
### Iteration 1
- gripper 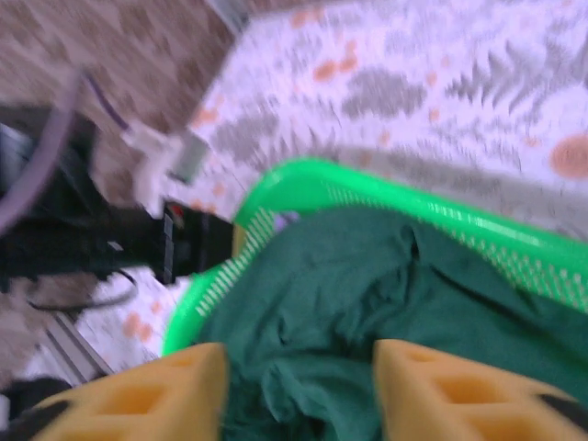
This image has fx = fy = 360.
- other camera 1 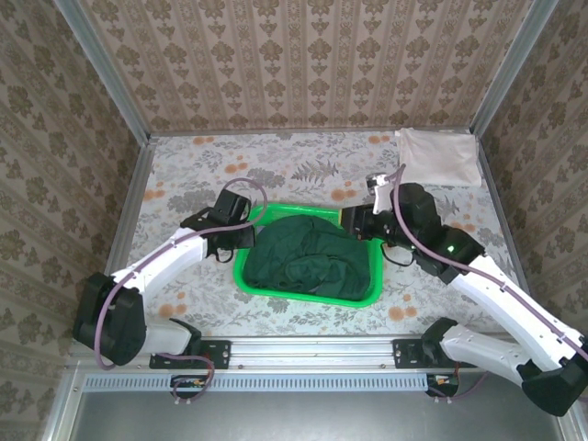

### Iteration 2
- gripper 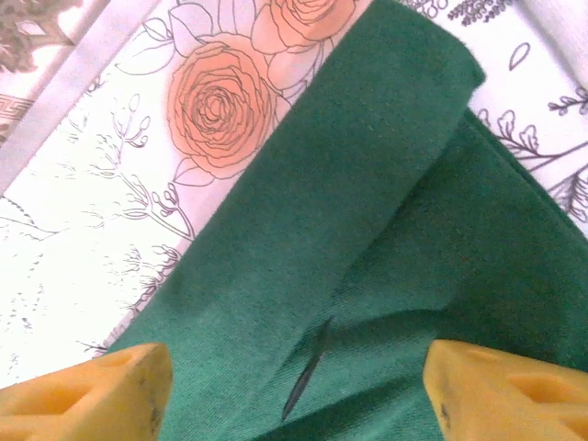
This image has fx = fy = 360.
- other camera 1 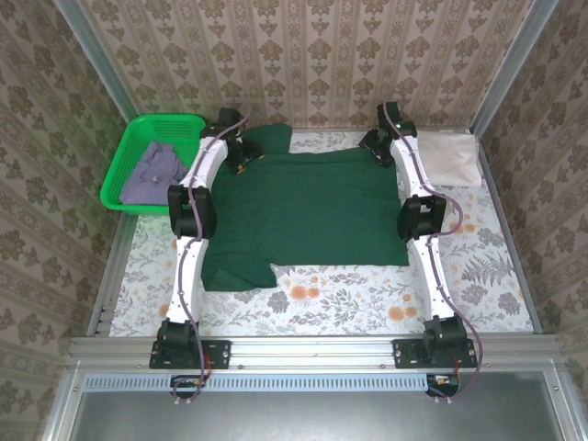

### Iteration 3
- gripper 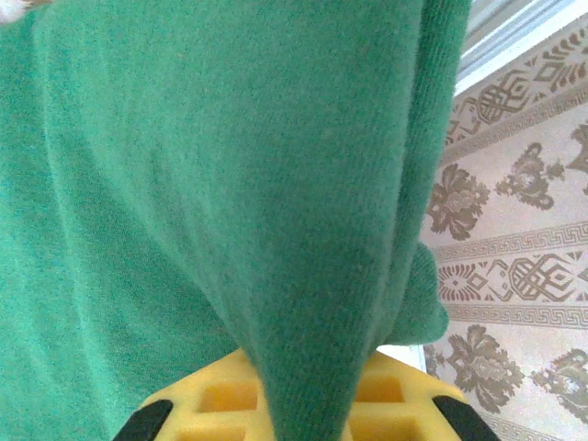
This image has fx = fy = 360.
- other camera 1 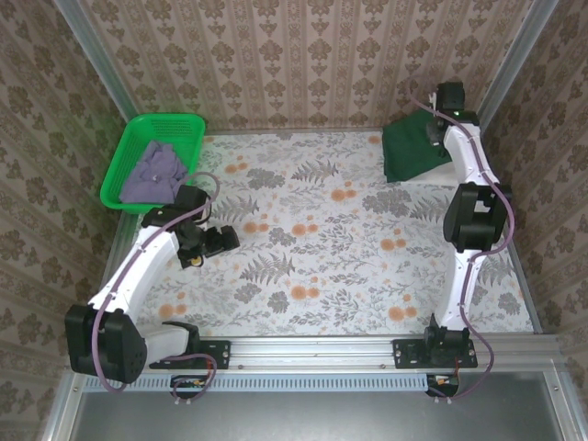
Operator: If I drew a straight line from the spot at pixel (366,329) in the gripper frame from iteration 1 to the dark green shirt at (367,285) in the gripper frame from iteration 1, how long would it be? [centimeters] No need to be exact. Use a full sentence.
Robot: Going straight from the spot at pixel (366,329) in the gripper frame from iteration 1 to the dark green shirt at (367,285) in the gripper frame from iteration 1 covers 4 cm.
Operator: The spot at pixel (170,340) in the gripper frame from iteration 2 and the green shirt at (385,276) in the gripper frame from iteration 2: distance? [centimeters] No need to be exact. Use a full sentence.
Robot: The distance from the spot at pixel (170,340) in the gripper frame from iteration 2 to the green shirt at (385,276) in the gripper frame from iteration 2 is 7 cm.
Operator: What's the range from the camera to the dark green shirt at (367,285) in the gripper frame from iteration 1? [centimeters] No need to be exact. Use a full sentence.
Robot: The camera sees the dark green shirt at (367,285) in the gripper frame from iteration 1 at a depth of 31 cm.
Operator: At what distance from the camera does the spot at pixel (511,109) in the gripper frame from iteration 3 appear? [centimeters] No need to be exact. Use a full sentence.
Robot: As far as I can tell, the spot at pixel (511,109) in the gripper frame from iteration 3 is 27 cm from the camera.
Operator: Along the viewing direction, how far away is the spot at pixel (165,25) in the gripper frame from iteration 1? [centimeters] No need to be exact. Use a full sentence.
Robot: The spot at pixel (165,25) in the gripper frame from iteration 1 sits 72 cm from the camera.
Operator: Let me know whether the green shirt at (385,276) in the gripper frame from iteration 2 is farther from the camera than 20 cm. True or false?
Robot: false
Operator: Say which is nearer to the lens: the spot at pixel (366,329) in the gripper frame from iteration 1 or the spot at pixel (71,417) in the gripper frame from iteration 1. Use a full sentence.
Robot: Weighing the spot at pixel (366,329) in the gripper frame from iteration 1 against the spot at pixel (71,417) in the gripper frame from iteration 1 for camera distance, the nearer is the spot at pixel (71,417) in the gripper frame from iteration 1.
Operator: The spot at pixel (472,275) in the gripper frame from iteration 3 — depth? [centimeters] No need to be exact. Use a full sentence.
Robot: The depth of the spot at pixel (472,275) in the gripper frame from iteration 3 is 30 cm.
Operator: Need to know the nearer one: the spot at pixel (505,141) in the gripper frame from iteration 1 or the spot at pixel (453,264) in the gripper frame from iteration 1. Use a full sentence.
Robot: Of the spot at pixel (505,141) in the gripper frame from iteration 1 and the spot at pixel (453,264) in the gripper frame from iteration 1, the camera is closer to the spot at pixel (453,264) in the gripper frame from iteration 1.
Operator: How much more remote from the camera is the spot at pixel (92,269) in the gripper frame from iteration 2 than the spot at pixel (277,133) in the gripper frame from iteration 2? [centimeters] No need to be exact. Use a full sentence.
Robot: The spot at pixel (92,269) in the gripper frame from iteration 2 is farther from the camera than the spot at pixel (277,133) in the gripper frame from iteration 2 by 4 cm.
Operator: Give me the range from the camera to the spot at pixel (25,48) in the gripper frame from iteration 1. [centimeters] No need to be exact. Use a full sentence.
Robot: The distance from the camera to the spot at pixel (25,48) in the gripper frame from iteration 1 is 56 cm.
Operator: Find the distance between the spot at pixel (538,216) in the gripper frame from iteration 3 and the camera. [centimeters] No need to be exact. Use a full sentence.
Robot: From where the picture was taken, the spot at pixel (538,216) in the gripper frame from iteration 3 is about 25 cm away.
